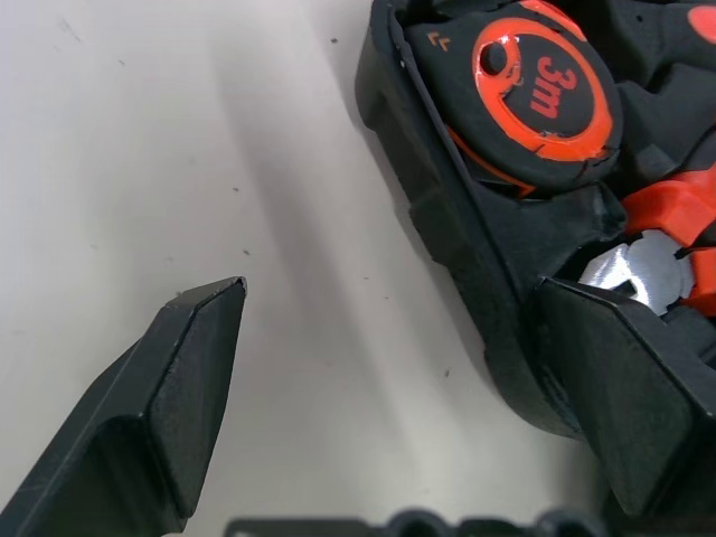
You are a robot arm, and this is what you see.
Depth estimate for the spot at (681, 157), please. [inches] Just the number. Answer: 5.3
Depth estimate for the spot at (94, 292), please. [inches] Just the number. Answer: 3.9
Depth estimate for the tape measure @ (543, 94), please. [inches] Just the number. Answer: 4.8
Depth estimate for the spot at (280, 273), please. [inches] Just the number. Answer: 4.5
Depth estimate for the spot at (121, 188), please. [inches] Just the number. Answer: 4.2
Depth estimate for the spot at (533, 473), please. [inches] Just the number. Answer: 4.6
